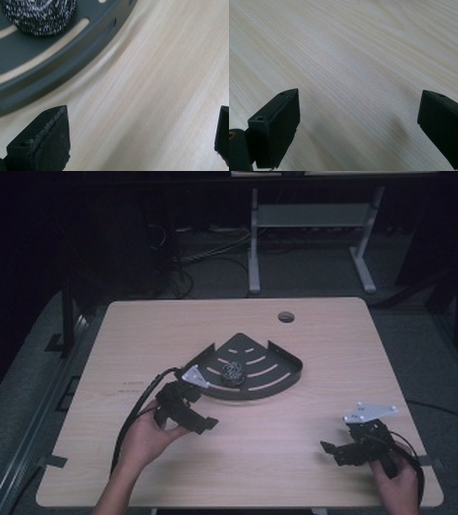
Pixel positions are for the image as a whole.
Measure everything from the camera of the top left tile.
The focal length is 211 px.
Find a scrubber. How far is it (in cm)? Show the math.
Location: (36, 12)
Endpoints: (4, 13), (73, 13)
Apparent size = 73 − 4 = 69 px
Physical size ≈ 5.3 cm
Depth = focal length × physical size / apparent size = 211 × 5.3 / 69 = 16.2 cm
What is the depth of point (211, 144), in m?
0.17
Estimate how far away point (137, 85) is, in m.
0.18
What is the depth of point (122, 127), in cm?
16.9
